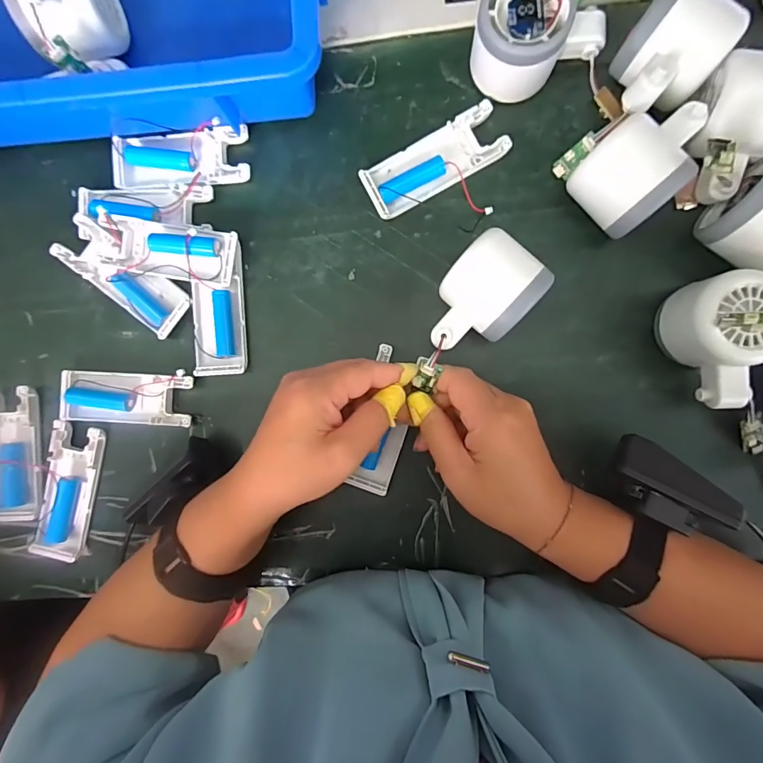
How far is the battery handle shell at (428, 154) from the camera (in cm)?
31.5
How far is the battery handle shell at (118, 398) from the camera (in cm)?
33.6
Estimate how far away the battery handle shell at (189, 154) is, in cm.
32.8
